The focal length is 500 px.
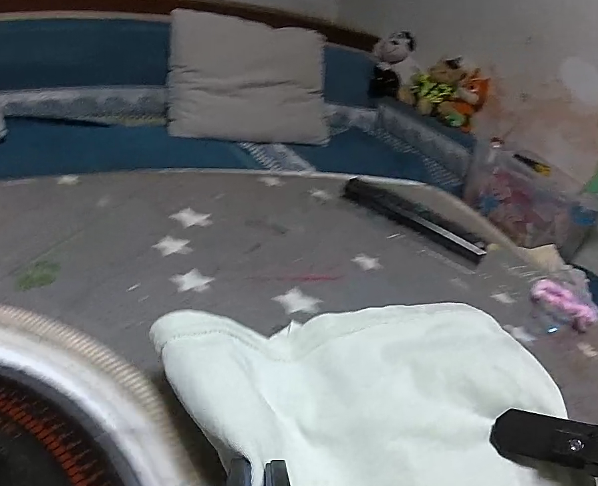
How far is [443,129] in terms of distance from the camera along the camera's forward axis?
180.6cm

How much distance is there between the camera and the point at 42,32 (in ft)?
4.605

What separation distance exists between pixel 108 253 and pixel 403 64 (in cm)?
203.4

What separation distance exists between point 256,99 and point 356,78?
0.545 metres

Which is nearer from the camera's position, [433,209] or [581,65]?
[433,209]

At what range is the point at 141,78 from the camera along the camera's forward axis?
164.8cm

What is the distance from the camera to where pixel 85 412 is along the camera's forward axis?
0.213 metres

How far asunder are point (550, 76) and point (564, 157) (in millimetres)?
306

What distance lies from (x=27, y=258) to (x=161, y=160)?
3.784 ft

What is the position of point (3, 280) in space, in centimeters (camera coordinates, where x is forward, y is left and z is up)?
(27.8, 18.8, -1.6)

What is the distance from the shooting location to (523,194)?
4.684 ft

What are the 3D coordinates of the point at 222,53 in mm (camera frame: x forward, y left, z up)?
(1642, 251, 675)

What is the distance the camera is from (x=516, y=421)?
20.5 cm

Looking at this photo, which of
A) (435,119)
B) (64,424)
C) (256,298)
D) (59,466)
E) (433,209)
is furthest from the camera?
(435,119)

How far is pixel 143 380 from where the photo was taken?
23.9 centimetres

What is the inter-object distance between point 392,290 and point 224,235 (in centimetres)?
13.8

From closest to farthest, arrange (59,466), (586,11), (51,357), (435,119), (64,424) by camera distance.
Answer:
(59,466)
(64,424)
(51,357)
(586,11)
(435,119)

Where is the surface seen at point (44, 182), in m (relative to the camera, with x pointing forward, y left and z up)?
(0.406, 0.226, 0.064)

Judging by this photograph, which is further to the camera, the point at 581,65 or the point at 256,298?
the point at 581,65

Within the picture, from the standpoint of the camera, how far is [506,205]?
1.478 meters

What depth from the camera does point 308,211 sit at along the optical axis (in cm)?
47.6

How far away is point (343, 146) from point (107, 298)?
1693mm
